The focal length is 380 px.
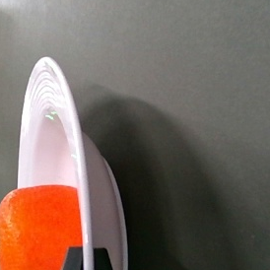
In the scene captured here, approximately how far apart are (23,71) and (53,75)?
0.232 m

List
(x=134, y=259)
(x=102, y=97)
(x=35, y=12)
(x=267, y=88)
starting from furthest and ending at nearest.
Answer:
(x=35, y=12) > (x=102, y=97) > (x=134, y=259) > (x=267, y=88)

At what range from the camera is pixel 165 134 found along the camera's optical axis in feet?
0.634

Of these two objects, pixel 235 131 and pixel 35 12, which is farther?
pixel 35 12

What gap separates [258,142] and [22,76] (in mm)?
328

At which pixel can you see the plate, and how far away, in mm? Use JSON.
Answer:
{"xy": [47, 129], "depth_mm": 248}

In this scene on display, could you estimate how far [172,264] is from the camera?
7.31 inches

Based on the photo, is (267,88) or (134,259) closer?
(267,88)

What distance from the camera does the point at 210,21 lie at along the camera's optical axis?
0.553 feet

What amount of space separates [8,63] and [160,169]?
341 millimetres

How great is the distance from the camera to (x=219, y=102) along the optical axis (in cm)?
16.3

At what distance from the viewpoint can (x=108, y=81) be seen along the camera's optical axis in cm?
24.4

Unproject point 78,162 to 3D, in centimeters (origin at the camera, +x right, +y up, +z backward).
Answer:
(-2.3, -1.1, -15.1)

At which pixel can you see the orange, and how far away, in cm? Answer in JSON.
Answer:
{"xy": [37, 239], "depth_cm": 18.8}

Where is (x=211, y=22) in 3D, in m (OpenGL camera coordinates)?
(0.033, 0.049, -0.169)

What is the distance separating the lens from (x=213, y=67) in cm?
16.7

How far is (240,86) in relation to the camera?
154 millimetres

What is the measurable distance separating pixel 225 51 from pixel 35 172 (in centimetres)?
16.7

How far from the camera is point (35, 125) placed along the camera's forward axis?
25.4cm
